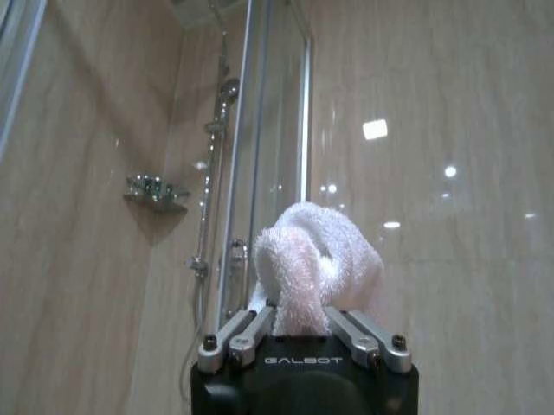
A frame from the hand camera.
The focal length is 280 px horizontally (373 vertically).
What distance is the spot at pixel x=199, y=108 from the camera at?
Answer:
160.6 cm
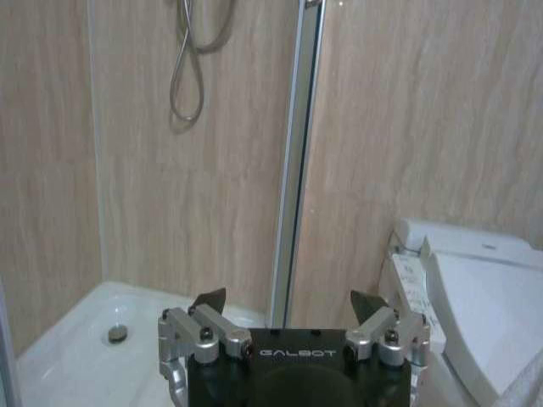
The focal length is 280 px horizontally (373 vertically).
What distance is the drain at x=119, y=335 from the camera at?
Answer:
110.9 cm
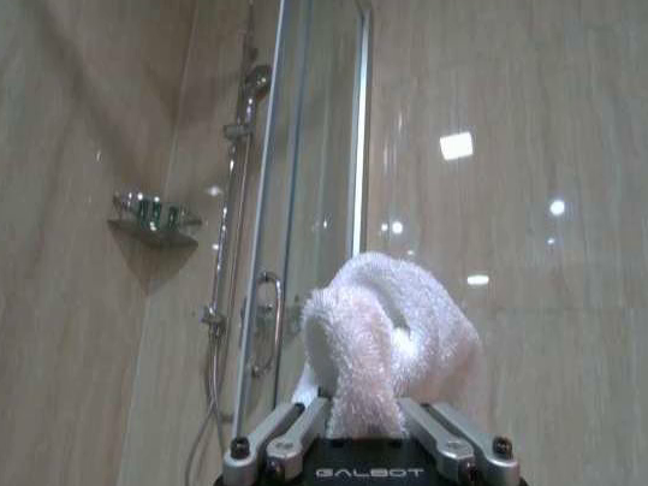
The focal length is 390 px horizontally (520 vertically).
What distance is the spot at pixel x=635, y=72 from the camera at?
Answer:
103.8 cm
